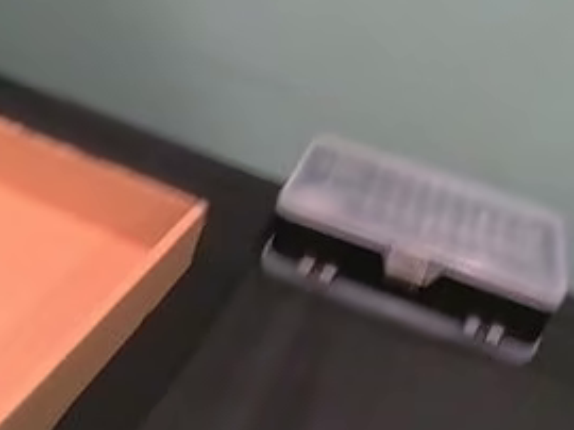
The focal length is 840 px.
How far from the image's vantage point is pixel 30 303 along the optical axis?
1.302ft

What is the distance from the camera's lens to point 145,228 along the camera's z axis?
1.496 feet

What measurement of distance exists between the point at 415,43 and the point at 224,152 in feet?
0.757

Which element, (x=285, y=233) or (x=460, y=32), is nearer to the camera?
(x=285, y=233)

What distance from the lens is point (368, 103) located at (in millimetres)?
804

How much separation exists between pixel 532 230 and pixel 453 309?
73mm

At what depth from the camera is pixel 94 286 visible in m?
0.422

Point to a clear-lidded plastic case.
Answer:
(419, 252)

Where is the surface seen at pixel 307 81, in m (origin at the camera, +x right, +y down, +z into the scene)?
(0.018, -0.129, 0.813)

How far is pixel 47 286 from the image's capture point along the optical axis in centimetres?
41.1

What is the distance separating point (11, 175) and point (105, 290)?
10.0 cm

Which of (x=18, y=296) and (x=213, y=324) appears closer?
(x=18, y=296)

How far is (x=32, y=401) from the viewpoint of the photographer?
0.308 meters

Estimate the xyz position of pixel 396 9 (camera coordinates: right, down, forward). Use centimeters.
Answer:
(9.6, -18.4, 75.6)

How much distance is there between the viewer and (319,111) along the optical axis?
0.823 meters

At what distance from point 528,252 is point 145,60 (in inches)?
20.12

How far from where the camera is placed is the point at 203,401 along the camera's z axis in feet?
1.243

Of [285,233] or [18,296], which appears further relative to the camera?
[285,233]
